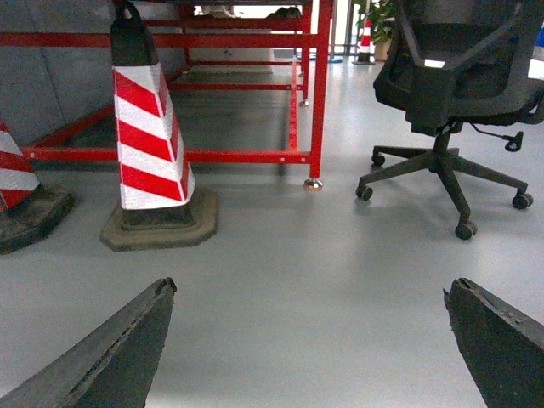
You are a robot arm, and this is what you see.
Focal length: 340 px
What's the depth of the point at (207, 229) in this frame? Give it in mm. 1110
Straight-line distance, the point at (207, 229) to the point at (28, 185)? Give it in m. 0.628
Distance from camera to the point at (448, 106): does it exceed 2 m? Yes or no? No.
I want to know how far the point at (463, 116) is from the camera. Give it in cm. 101.5
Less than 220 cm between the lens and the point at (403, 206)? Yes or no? Yes.
